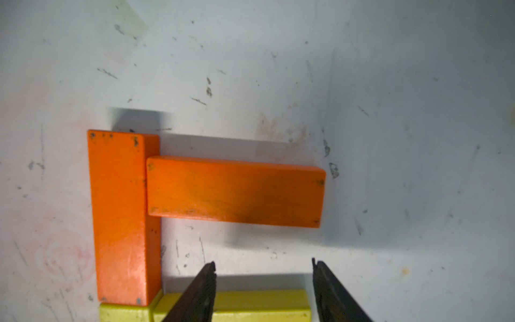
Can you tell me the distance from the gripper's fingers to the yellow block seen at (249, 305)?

1.1 in.

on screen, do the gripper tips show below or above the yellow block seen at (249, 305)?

Above.

